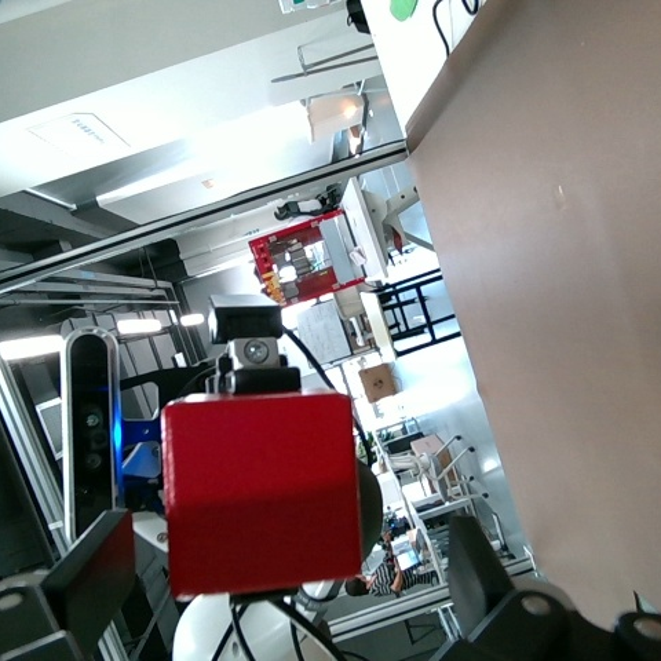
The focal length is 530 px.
Question: Estimate the distance from the fingertips to the red block at [259, 467]. No need to be exact. Tell me briefly.
Answer: Estimated at 2 cm.

